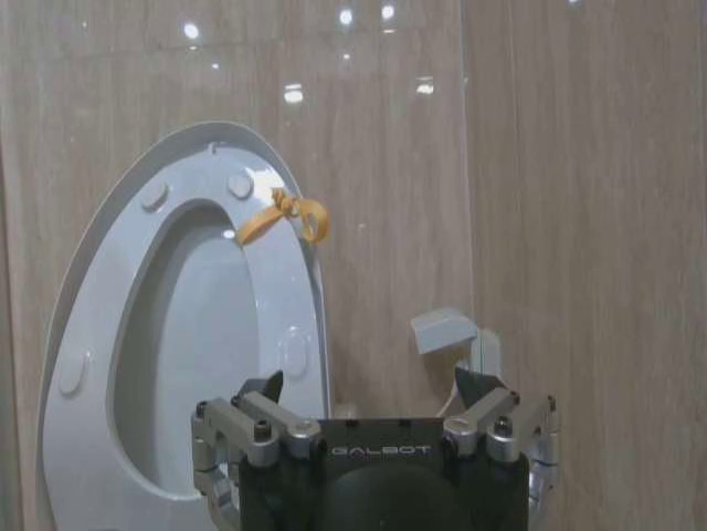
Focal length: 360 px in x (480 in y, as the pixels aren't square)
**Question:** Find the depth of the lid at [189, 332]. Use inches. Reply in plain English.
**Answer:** Close to 20.7 inches.

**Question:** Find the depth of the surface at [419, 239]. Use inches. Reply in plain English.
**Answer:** Close to 30.8 inches.

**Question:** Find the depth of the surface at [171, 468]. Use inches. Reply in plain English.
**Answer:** Close to 18.8 inches.

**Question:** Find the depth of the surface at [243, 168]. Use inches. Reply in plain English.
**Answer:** Close to 21.2 inches.

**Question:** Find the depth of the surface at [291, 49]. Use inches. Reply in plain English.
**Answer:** Close to 32.3 inches.

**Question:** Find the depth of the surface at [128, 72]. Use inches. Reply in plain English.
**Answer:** Close to 32.6 inches.

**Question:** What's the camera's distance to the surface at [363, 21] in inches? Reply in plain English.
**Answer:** Approximately 32.3 inches.

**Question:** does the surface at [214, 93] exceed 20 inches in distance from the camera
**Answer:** Yep

